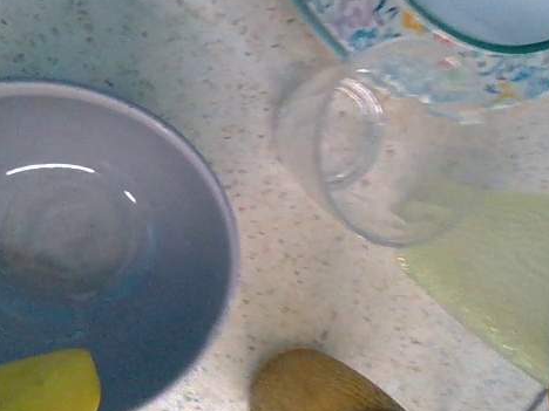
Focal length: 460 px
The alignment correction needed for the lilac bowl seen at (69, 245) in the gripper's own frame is 11 cm to the left and 3 cm down.
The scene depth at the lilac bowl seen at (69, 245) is 20 cm.
